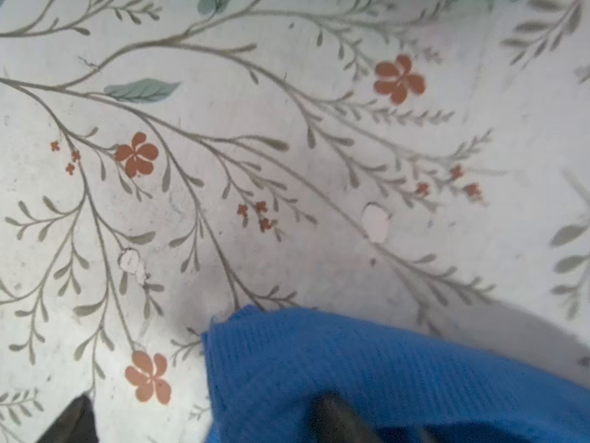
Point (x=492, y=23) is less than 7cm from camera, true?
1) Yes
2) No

2

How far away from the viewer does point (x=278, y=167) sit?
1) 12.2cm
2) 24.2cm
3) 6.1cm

1

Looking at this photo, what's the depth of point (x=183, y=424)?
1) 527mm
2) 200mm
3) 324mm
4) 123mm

4

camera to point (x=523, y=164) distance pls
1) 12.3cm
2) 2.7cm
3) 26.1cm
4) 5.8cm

1

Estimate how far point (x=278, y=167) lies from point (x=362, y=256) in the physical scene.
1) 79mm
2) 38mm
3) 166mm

2

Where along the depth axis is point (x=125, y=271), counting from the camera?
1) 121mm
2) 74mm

1

